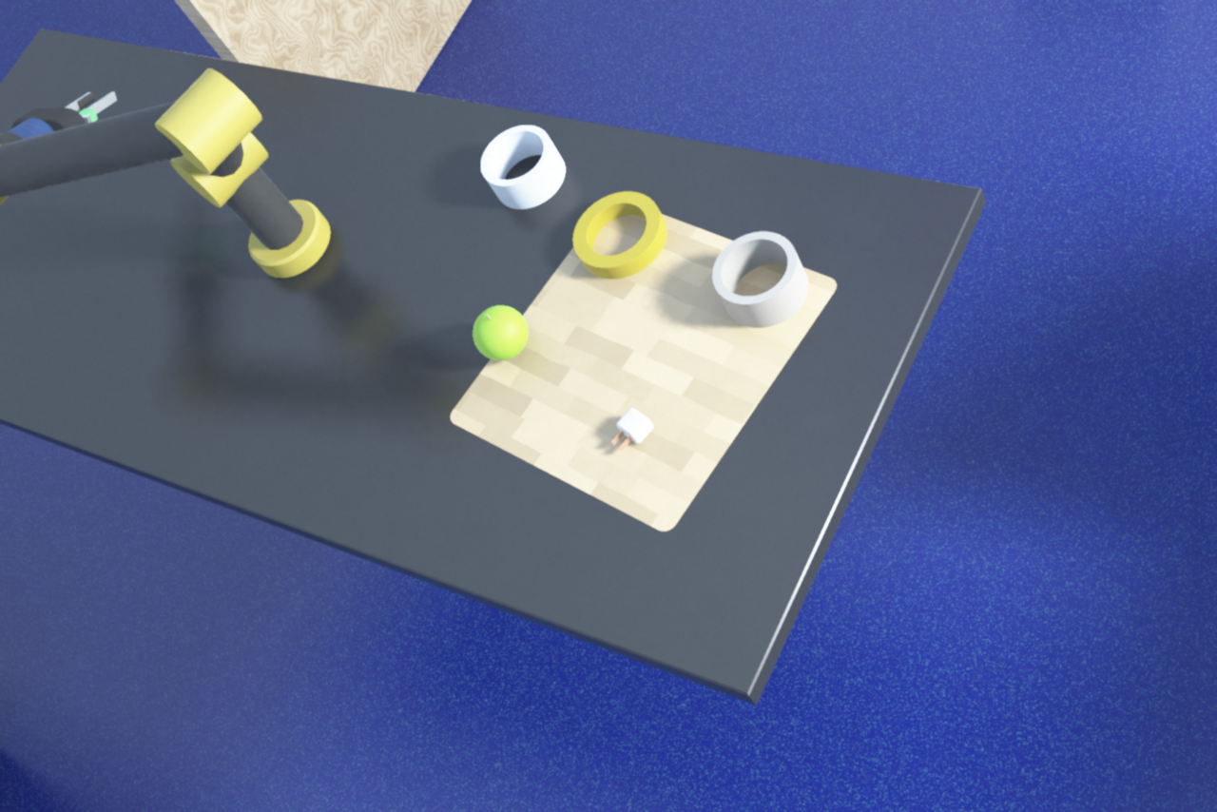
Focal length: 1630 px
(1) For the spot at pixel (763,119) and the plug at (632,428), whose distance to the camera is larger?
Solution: spot at pixel (763,119)
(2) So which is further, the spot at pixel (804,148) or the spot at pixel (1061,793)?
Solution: spot at pixel (804,148)
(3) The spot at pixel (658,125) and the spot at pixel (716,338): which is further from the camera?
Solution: spot at pixel (658,125)
